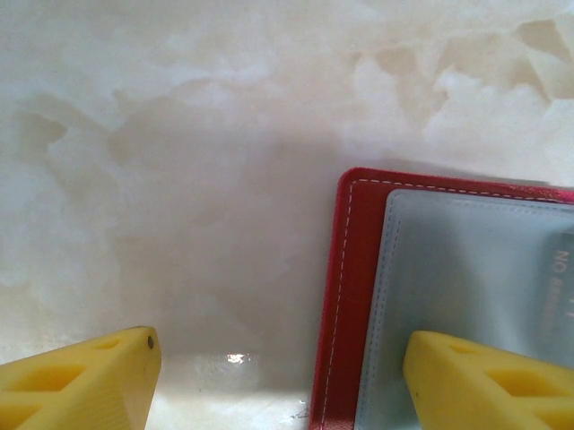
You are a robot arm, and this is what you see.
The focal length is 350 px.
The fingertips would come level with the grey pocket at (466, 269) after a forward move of 0.8 centimeters.
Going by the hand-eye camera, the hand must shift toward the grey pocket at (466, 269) up.
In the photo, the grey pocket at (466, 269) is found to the right of the gripper.
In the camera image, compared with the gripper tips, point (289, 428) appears lower.
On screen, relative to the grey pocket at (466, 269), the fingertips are lower.
